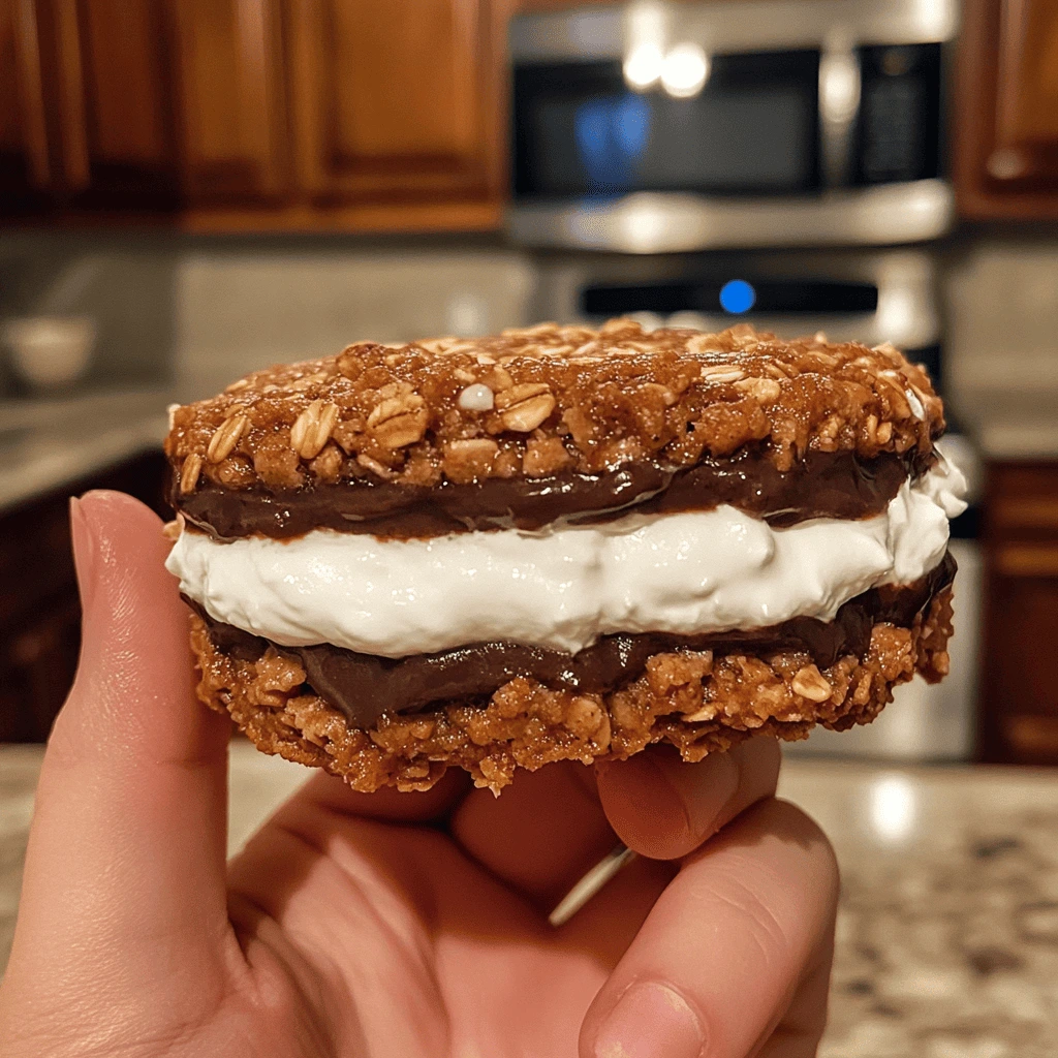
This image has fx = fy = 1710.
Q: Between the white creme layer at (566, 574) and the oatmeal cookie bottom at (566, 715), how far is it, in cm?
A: 1.6 cm
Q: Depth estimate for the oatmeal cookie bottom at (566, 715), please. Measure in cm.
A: Around 19.0 cm.
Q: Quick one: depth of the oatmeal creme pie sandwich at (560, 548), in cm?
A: Depth: 18.7 cm.
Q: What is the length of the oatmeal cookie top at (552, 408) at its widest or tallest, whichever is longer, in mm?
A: It measures roughly 84 mm.
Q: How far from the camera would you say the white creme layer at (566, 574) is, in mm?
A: I'd say 186 mm.
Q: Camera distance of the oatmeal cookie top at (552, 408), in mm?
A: About 185 mm.
